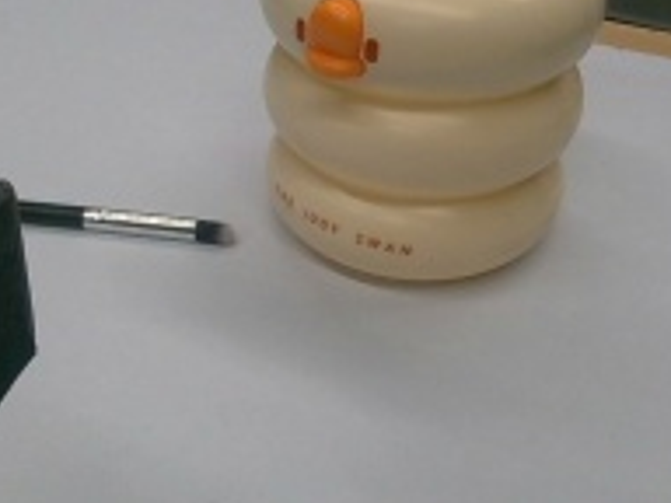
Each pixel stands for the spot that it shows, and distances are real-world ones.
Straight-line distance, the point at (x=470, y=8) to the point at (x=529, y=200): 7.0 cm.
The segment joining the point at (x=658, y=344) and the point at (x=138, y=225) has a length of 17.3 cm.
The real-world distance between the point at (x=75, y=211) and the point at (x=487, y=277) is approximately 14.3 cm.
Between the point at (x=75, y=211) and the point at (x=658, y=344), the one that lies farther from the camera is the point at (x=75, y=211).
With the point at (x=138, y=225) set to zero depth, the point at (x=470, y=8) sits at -7.5 cm.
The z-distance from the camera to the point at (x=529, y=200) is 23.5 cm.
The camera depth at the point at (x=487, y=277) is 25.1 cm.
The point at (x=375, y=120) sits 20.6 cm from the camera.
